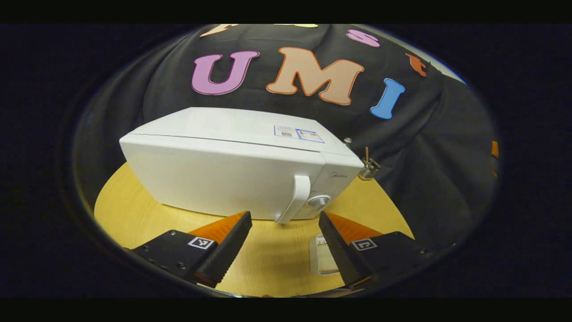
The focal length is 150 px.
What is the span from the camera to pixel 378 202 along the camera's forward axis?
1.543ft

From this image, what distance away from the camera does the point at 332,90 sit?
544mm

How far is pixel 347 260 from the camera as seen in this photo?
6.9 centimetres

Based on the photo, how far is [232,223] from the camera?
121 millimetres

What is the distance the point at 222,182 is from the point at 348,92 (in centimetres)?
64.9

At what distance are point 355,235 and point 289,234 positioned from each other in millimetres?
251

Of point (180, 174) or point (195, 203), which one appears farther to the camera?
point (195, 203)

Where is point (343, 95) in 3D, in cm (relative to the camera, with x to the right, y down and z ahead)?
(26.7, -35.8, 54.8)

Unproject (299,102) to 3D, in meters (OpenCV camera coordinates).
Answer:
(0.062, -0.314, 0.587)

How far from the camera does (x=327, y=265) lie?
0.228m

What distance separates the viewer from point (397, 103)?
1.737ft

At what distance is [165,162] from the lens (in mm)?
165

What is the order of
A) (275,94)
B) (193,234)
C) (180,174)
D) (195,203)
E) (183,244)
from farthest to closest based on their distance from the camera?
(275,94) > (195,203) > (180,174) > (193,234) > (183,244)

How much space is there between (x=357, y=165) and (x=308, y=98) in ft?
1.627

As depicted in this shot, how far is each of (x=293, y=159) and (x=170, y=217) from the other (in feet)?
1.090

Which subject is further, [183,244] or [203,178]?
[203,178]

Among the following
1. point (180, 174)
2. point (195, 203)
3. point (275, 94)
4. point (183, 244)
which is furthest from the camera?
point (275, 94)

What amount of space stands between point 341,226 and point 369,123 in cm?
73.9

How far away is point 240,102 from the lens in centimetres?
55.7

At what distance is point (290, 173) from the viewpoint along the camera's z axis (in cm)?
20.4

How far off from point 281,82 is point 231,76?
22.2cm

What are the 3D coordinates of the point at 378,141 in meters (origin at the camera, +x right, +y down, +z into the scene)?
(0.534, -0.144, 0.688)

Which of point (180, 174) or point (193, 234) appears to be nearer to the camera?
point (193, 234)
